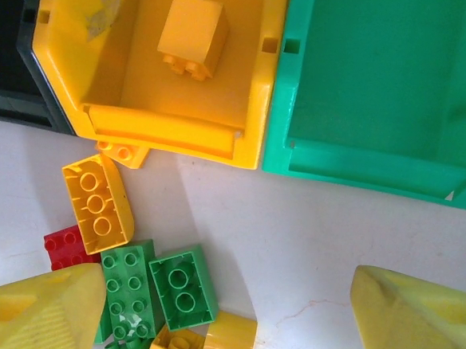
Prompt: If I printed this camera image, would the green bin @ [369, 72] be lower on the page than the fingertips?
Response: no

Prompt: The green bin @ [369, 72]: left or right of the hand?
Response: right

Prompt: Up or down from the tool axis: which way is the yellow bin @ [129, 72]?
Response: up

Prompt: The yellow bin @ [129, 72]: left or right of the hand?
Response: left

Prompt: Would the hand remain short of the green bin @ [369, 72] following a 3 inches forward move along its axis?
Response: yes

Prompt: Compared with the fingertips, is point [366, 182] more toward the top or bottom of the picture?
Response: top

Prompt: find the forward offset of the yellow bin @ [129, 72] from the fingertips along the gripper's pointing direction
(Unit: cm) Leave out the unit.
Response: 16.5

